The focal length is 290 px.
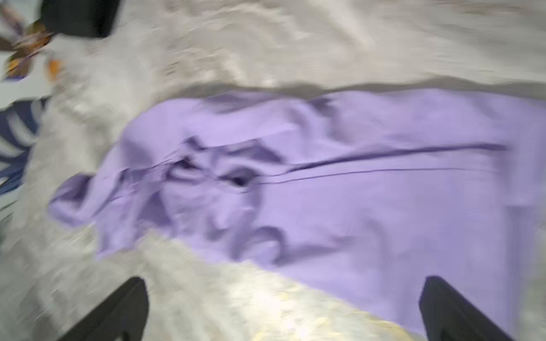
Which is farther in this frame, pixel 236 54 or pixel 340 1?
pixel 236 54

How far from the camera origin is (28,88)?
557 mm

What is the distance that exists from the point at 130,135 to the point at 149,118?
41 mm

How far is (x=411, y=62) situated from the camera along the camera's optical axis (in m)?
0.261

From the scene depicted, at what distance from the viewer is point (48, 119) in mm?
520

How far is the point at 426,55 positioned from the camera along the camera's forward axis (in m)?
0.255

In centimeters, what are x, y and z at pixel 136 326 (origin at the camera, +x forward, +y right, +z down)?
(9.8, -4.2, 4.4)

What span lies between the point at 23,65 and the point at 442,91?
0.732m

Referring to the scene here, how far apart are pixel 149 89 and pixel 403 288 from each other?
392 mm

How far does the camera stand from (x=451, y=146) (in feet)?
0.810

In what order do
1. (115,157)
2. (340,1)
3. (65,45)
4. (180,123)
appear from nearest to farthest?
1. (340,1)
2. (180,123)
3. (115,157)
4. (65,45)

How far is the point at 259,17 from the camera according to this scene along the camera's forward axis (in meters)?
0.339

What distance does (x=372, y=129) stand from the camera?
277 millimetres

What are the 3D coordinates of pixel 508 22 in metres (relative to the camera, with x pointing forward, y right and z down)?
(0.226, 0.207, -0.120)

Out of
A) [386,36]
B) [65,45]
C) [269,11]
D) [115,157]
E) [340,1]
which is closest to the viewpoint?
[386,36]

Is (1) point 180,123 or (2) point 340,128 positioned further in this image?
(1) point 180,123

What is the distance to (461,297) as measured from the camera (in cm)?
8.2

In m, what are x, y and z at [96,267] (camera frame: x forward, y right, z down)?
(0.448, -0.253, 0.126)

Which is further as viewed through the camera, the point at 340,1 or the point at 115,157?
the point at 115,157

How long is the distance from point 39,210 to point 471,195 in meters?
0.626

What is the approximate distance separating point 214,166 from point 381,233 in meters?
0.204

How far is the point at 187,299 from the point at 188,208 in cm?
10.0

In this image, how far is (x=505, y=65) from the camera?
0.747ft
